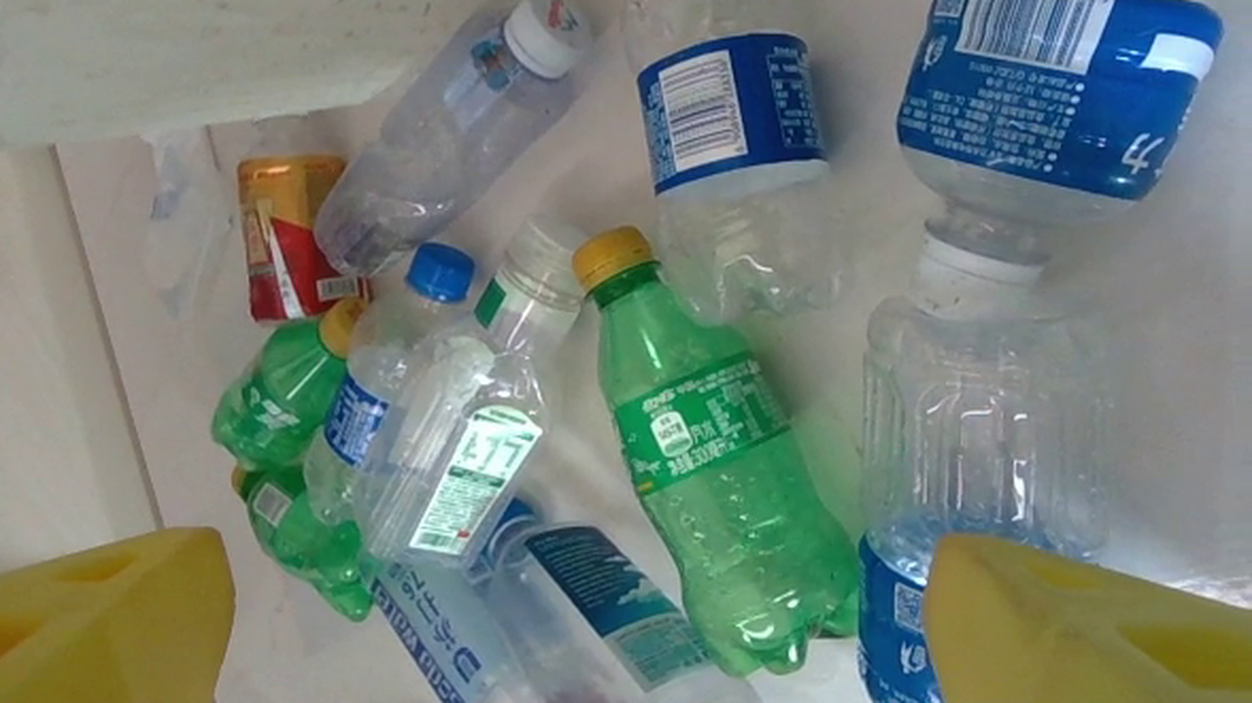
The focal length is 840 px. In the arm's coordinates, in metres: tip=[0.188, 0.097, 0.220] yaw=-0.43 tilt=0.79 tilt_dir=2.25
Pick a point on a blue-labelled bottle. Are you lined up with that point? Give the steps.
Blue-labelled bottle: at (715, 45)
Where the gripper would land if it went straight down: (1003, 338)
Gap right in the picture ≈ -0.087 m
Gap up in the picture ≈ 0.080 m
Picture right, in the arm's axes = (cos(yaw), sin(yaw)) = (cos(-0.43), sin(-0.43)) = (0.909, -0.417)
Picture up, in the arm's axes = (-sin(yaw), cos(yaw)) = (0.417, 0.909)
Move = gap right * picture right + gap up * picture up = -0.087 * (0.909, -0.417) + 0.080 * (0.417, 0.909) = (-0.046, 0.109) m
Target = tip + move = (0.188, 0.097) + (-0.046, 0.109) = (0.142, 0.206) m
Distance to move = sqrt((-0.046)^2 + 0.109^2) = 0.118 m
Lined up (within 0.02 m)? 0.118 >= 0.02, so no
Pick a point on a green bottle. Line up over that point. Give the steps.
Green bottle: at (764, 555)
Where the gripper would land if it went straight down: (1003, 338)
Gap right in the picture ≈ -0.066 m
Gap up in the picture ≈ -0.082 m
Picture right, in the arm's axes = (cos(yaw), sin(yaw)) = (cos(-0.43), sin(-0.43)) = (0.909, -0.417)
Picture up, in the arm's axes = (-sin(yaw), cos(yaw)) = (0.417, 0.909)
Move = gap right * picture right + gap up * picture up = -0.066 * (0.909, -0.417) + (-0.082) * (0.417, 0.909) = (-0.094, -0.047) m
Target = tip + move = (0.188, 0.097) + (-0.094, -0.047) = (0.094, 0.050) m
Distance to move = sqrt((-0.094)^2 + (-0.047)^2) = 0.105 m
Already lined up (within 0.02 m)? 0.105 >= 0.02, so no
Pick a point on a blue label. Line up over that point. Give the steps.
Blue label: at (725, 103)
Where the gripper would land if it went straight down: (1003, 338)
Gap right in the picture ≈ -0.081 m
Gap up in the picture ≈ 0.062 m
Picture right, in the arm's axes = (cos(yaw), sin(yaw)) = (cos(-0.43), sin(-0.43)) = (0.909, -0.417)
Picture up, in the arm's axes = (-sin(yaw), cos(yaw)) = (0.417, 0.909)
Move = gap right * picture right + gap up * picture up = -0.081 * (0.909, -0.417) + 0.062 * (0.417, 0.909) = (-0.048, 0.090) m
Target = tip + move = (0.188, 0.097) + (-0.048, 0.090) = (0.140, 0.187) m
Distance to move = sqrt((-0.048)^2 + 0.090^2) = 0.102 m
Already lined up (within 0.02 m)? 0.102 >= 0.02, so no
